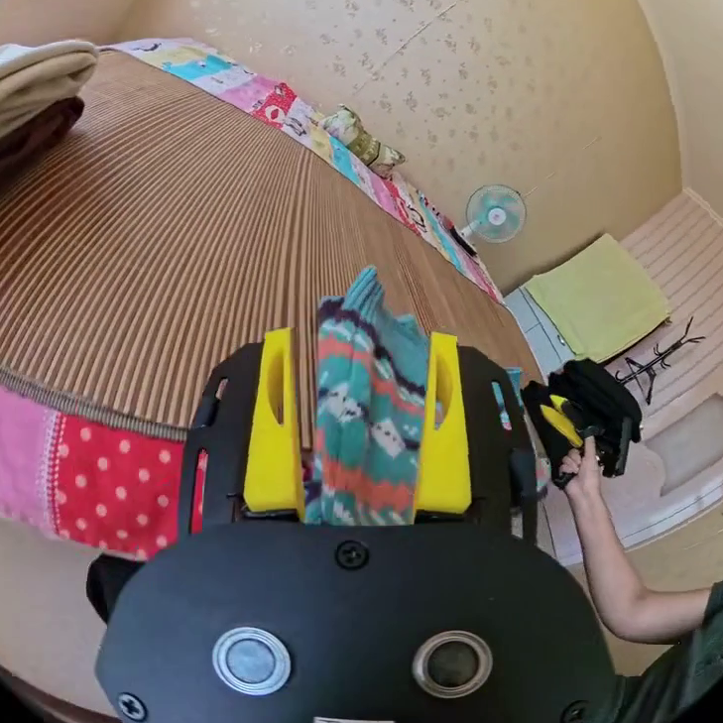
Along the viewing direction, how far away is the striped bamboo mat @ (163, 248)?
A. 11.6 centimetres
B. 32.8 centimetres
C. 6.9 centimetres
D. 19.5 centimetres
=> B.
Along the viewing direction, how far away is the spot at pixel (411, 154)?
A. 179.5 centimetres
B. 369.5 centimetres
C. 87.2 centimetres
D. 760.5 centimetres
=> A.
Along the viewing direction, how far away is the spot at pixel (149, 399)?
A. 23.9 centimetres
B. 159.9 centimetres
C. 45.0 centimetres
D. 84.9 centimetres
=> A.
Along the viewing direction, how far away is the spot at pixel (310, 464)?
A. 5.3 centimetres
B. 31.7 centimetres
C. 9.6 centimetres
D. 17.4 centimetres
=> B.
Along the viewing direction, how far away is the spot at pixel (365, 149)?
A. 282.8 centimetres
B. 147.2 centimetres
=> B.
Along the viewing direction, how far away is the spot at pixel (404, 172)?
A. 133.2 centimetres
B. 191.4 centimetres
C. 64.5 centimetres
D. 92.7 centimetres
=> B.
